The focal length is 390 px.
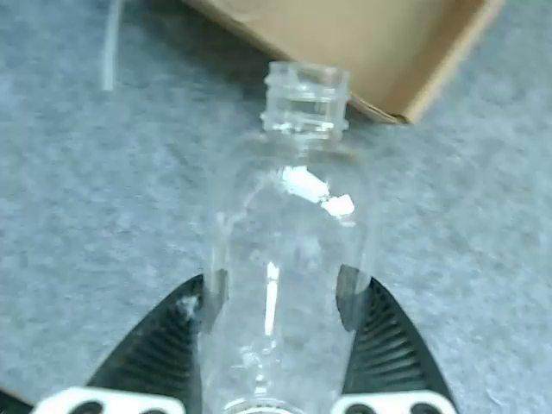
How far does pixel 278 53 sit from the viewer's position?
0.574ft

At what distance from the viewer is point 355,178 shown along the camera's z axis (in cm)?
21.7

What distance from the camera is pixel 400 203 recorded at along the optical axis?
0.730 ft

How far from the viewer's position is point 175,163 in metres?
0.215

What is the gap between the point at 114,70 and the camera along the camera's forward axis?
0.672 ft

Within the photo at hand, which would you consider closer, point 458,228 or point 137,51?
point 137,51

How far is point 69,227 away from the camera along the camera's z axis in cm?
21.9

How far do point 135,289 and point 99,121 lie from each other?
0.096 meters

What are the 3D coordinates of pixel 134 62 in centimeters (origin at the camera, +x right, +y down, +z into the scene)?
(-7.9, -7.6, 20.4)

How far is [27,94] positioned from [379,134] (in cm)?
19.0

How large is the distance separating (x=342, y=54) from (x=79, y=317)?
0.689ft

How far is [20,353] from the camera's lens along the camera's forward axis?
0.758 feet

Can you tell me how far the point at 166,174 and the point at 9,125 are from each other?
3.39 inches

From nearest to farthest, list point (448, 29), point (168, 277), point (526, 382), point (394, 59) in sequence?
point (448, 29), point (394, 59), point (168, 277), point (526, 382)

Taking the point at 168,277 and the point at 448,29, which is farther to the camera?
the point at 168,277

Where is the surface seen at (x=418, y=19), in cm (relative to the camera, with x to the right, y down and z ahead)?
(6.9, -9.8, 20.3)

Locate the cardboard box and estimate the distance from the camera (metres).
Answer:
[361, 43], 0.204 metres

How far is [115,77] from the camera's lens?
205 millimetres

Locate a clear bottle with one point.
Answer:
[292, 232]
